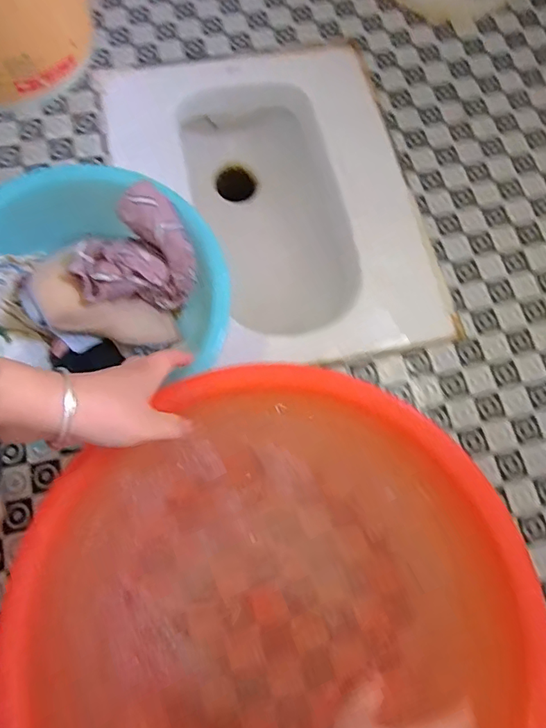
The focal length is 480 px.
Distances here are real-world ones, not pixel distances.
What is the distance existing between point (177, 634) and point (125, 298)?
34.0 centimetres

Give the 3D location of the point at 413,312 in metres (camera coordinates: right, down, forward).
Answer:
(0.176, -0.068, 0.641)

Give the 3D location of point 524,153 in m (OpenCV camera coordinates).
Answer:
(0.361, -0.310, 0.727)

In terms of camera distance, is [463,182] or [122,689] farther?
[463,182]

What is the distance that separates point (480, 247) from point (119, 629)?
0.635 m

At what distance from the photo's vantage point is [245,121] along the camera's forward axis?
750 mm

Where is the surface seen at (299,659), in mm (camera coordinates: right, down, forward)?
(22, 300, 508)

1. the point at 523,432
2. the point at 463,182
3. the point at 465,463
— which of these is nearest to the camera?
the point at 465,463

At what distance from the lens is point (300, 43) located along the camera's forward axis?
726mm

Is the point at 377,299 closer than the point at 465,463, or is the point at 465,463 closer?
the point at 465,463

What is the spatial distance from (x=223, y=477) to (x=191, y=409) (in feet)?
0.270

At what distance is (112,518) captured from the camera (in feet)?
1.544

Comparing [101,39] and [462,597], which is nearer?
[462,597]

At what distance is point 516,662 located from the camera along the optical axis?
1.561ft

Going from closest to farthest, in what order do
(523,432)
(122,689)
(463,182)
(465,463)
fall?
(122,689) < (465,463) < (523,432) < (463,182)

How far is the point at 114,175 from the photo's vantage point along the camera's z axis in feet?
1.682

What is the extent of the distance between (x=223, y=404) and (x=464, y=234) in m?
0.426

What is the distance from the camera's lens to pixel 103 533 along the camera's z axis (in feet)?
1.531

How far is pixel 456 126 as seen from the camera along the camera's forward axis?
0.728 metres

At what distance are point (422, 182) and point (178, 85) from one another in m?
0.390

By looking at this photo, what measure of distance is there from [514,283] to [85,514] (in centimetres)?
60.4

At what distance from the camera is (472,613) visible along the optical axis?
0.507 metres

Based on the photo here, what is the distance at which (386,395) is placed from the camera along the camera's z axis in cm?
47.1
